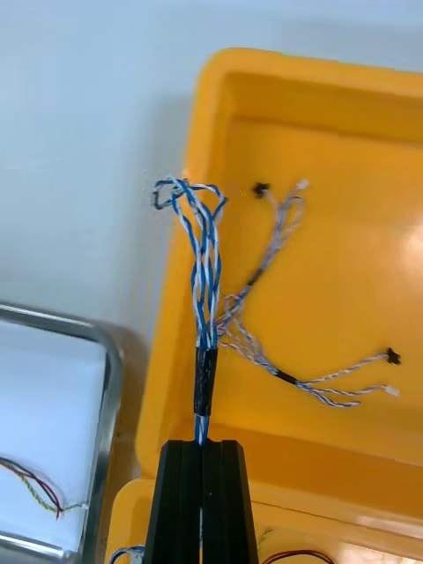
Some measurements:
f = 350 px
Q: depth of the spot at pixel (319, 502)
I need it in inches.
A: 9.7 inches
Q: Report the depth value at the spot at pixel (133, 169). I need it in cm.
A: 30.4 centimetres
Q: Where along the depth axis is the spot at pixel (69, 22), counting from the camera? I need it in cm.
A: 29.9 centimetres
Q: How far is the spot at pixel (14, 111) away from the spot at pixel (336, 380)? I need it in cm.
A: 37.1 centimetres
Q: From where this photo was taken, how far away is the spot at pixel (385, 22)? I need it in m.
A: 0.278 metres
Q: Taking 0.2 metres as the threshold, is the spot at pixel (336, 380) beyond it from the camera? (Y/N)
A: Y
